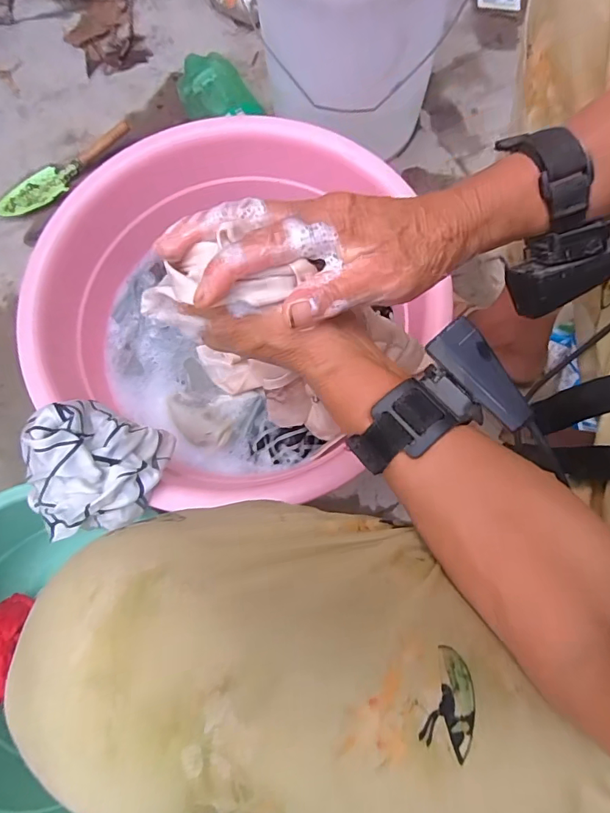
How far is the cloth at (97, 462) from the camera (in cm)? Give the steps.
Opposite edges: (20, 445), (174, 445)
Real size ≈ 15.4 cm
Apparent size = 174 − 20 = 154 px
Focal length ≈ 460 px
Depth = focal length × real size / apparent size = 460 × 15.4 / 154 = 46.0 cm
